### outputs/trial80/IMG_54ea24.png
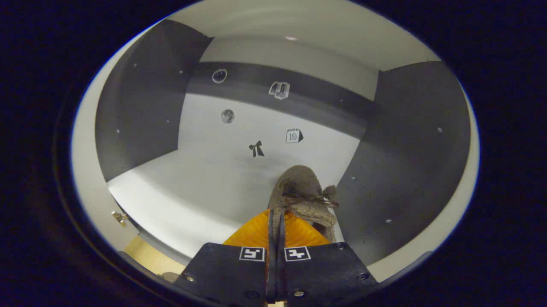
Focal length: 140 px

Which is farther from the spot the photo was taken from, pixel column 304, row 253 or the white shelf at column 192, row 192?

The white shelf at column 192, row 192 is the farther one.

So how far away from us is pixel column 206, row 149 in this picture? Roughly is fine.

It's roughly 0.37 metres from the lens.

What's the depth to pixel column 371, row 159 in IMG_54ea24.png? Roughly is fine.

Estimated at 0.23 metres.

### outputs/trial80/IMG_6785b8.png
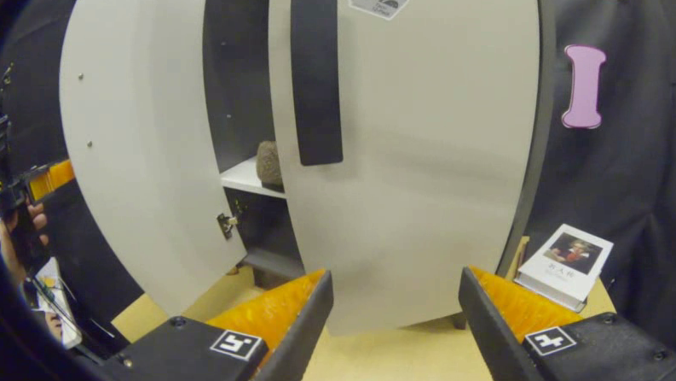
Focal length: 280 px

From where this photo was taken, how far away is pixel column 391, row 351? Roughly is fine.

I'd say 0.43 metres.

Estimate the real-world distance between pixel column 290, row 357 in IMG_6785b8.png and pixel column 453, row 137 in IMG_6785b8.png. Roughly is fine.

approx 0.24 metres

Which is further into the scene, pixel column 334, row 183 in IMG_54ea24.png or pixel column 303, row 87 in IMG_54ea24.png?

Pixel column 334, row 183 in IMG_54ea24.png is further away.

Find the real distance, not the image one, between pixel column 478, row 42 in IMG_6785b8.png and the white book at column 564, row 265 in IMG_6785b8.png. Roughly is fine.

Close to 0.59 metres.

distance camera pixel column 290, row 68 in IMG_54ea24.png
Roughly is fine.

Looks like 0.28 metres.

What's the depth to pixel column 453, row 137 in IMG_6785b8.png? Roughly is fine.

Depth: 0.24 metres.

